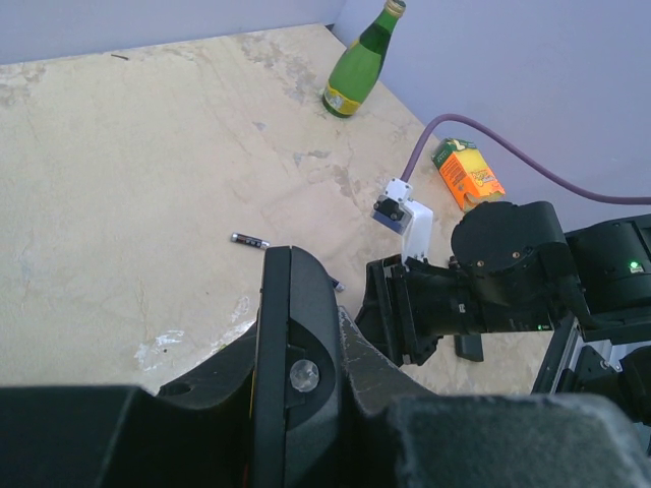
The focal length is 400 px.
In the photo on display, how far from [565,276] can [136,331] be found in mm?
346

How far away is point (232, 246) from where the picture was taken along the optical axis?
0.438m

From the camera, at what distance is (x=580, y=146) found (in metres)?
0.662

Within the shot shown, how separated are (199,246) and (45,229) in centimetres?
13.8

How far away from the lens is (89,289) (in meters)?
0.350

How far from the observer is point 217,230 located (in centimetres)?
44.1

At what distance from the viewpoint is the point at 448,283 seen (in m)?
0.336

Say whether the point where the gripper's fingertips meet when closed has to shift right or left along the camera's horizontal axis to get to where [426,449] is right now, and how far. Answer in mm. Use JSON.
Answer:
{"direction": "right", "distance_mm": 16}

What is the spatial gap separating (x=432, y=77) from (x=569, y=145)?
27.6 centimetres

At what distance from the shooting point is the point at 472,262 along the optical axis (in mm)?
264

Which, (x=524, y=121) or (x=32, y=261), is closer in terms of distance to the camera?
(x=32, y=261)

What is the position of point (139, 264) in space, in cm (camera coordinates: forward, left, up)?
(38.2, 18.6, -1.7)

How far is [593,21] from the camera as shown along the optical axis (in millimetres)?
580

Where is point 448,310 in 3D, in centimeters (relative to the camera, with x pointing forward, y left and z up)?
(33.1, -9.7, -5.3)

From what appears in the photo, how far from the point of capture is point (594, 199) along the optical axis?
0.684m

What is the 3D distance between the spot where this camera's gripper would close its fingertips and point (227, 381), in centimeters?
7.2

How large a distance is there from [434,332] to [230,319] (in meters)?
0.197

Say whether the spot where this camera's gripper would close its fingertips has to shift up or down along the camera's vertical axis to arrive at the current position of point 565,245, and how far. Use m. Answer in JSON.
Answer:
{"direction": "up", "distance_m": 0.025}

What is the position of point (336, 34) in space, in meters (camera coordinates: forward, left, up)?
(0.850, -0.009, 0.460)

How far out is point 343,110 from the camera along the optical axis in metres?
0.638

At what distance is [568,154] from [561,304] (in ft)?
1.631

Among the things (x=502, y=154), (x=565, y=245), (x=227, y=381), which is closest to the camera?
(x=227, y=381)

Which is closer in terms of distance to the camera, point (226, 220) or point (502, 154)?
point (226, 220)

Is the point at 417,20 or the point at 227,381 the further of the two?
the point at 417,20

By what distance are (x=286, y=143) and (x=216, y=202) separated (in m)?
0.158

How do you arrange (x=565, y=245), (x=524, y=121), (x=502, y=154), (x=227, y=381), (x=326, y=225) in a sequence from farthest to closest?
(x=502, y=154) > (x=524, y=121) > (x=326, y=225) > (x=565, y=245) > (x=227, y=381)

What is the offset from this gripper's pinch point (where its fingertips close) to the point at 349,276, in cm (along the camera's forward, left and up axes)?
(34.4, -3.0, -1.1)
